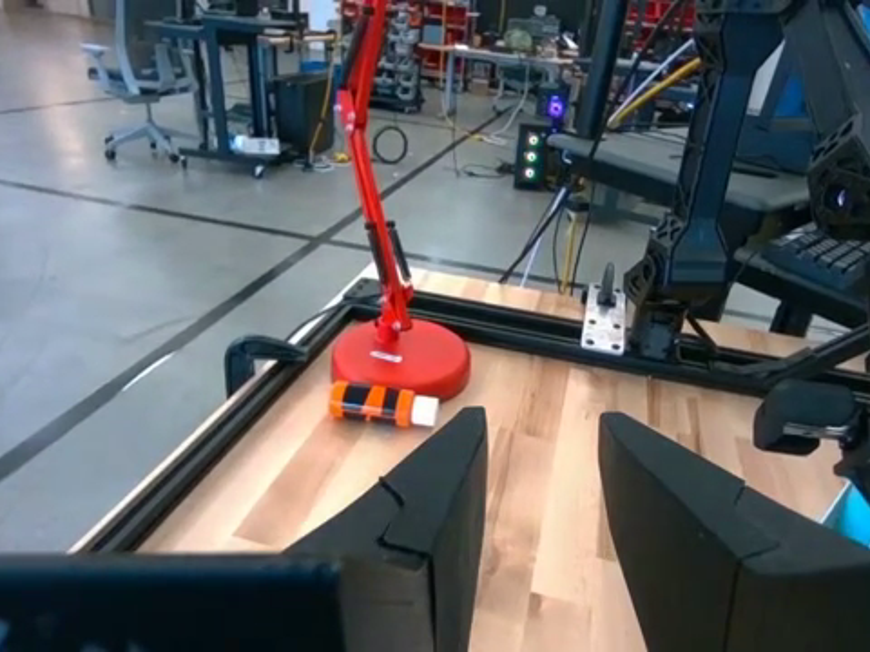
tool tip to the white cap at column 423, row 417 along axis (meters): 0.383
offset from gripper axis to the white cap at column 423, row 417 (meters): 0.074 left, then 0.203 down
